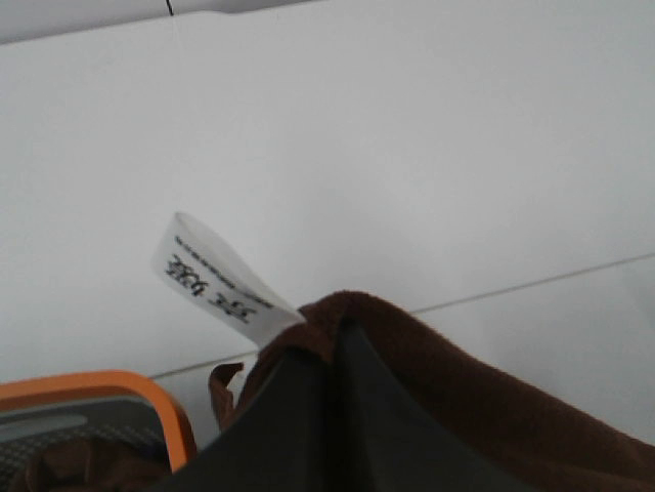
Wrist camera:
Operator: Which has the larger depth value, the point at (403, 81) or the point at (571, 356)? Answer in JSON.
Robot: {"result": "point at (403, 81)"}
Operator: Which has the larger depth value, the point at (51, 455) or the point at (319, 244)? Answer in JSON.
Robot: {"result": "point at (319, 244)"}
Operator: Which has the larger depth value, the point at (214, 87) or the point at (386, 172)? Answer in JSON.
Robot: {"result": "point at (214, 87)"}
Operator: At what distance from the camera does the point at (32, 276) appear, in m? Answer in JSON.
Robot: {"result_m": 0.556}
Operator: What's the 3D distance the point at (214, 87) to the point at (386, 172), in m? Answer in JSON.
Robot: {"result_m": 0.285}
